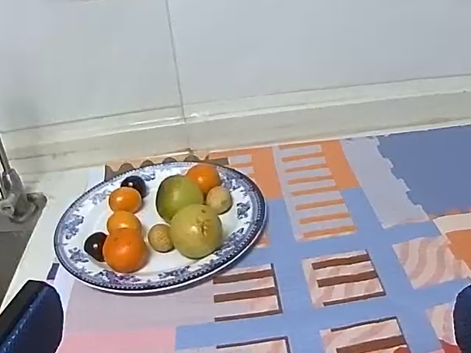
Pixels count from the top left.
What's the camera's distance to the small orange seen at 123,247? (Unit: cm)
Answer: around 41.1 cm
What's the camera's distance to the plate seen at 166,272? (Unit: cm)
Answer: around 41.1 cm
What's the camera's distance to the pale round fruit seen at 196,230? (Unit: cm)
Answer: around 41.1 cm
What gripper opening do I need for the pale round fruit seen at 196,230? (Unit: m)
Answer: around 0.046 m
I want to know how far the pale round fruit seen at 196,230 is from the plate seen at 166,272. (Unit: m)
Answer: around 0.048 m
